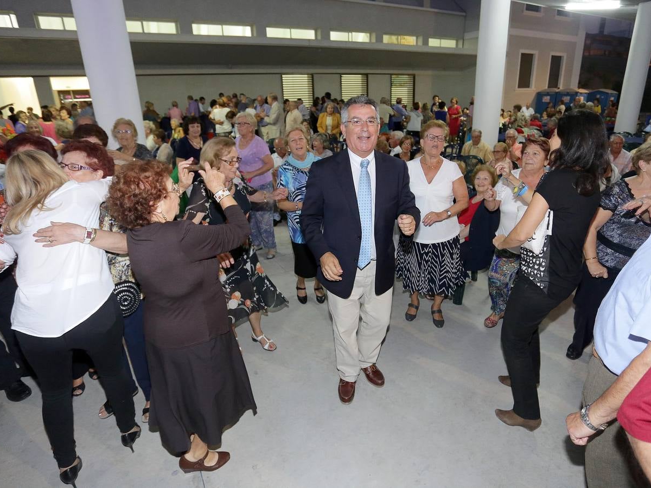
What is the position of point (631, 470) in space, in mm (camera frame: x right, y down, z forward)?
(1151, 852, 1431)

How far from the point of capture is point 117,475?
7.35 feet

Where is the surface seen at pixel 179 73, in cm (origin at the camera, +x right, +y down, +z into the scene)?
(-554, -650, 1489)

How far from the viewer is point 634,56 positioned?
982 cm

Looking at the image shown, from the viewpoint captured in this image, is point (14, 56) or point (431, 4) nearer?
point (14, 56)

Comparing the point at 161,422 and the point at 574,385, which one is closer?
the point at 161,422

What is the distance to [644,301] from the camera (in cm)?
117

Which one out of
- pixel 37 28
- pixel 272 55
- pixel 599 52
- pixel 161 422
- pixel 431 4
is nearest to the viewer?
pixel 161 422

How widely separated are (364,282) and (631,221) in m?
1.72

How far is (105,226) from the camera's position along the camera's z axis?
2.06 metres

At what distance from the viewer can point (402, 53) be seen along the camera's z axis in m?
17.4

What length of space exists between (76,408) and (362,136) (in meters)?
2.71

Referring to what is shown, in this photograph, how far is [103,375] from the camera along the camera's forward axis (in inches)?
84.3

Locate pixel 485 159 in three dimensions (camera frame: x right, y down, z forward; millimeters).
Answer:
(2530, -1344, 6071)

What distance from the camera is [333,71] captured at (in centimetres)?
1764

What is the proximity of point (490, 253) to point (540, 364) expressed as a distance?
4.01 ft

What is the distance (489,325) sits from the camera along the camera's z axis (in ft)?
11.2

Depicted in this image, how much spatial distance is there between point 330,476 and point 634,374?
1.62m

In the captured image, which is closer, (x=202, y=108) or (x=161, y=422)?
(x=161, y=422)

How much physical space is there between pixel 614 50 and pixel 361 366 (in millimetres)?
31103

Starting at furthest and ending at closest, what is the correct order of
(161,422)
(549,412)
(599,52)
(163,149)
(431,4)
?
(599,52), (431,4), (163,149), (549,412), (161,422)

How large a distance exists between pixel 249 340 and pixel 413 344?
1.43 metres

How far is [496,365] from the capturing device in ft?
9.62
